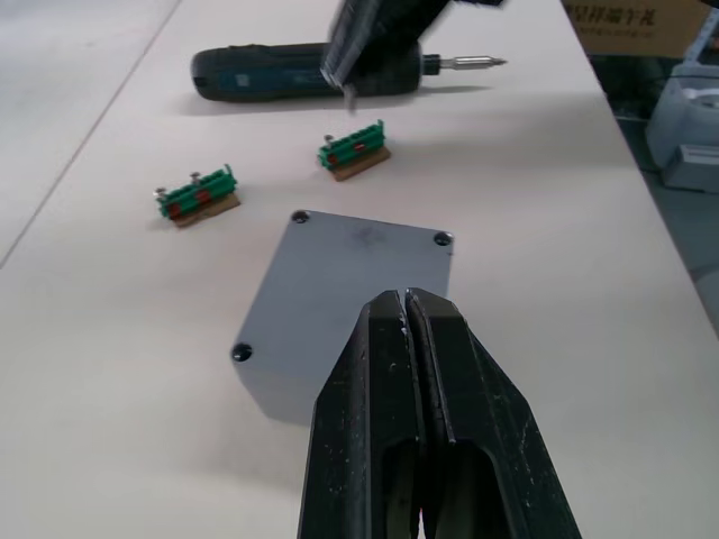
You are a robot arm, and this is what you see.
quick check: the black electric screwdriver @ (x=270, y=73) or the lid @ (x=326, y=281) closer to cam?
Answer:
the lid
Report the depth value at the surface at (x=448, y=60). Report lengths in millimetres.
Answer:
350 mm
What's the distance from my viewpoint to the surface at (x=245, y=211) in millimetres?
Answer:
280 mm
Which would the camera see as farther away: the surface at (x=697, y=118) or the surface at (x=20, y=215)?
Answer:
the surface at (x=697, y=118)
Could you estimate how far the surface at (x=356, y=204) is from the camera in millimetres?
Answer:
281 mm
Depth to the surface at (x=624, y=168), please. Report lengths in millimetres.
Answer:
294 mm
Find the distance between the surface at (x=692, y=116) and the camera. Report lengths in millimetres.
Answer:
1120 mm
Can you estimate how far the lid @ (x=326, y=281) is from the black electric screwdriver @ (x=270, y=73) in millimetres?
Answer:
219 mm
